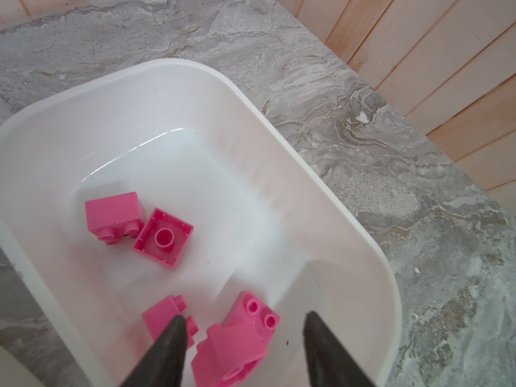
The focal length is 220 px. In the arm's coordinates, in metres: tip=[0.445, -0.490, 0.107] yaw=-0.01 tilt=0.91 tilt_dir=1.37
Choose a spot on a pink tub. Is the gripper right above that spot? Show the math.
Pink tub: at (276, 175)
Where the gripper would land: (215, 318)
Gap right in the image ≈ 0.041 m
Gap up in the image ≈ 0.102 m
Image right, in the arm's axes = (cos(yaw), sin(yaw)) = (cos(-0.01), sin(-0.01)) = (1.000, -0.010)
Image up, in the arm's axes = (-sin(yaw), cos(yaw)) = (0.010, 1.000)
Move = gap right * image right + gap up * image up = 0.041 * (1.000, -0.010) + 0.102 * (0.010, 1.000) = (0.042, 0.102) m
Target = tip + move = (0.445, -0.490) + (0.042, 0.102) = (0.487, -0.388) m
Distance to move = sqrt(0.042^2 + 0.102^2) = 0.110 m
Lined up (within 0.02 m)? 0.110 >= 0.02, so no
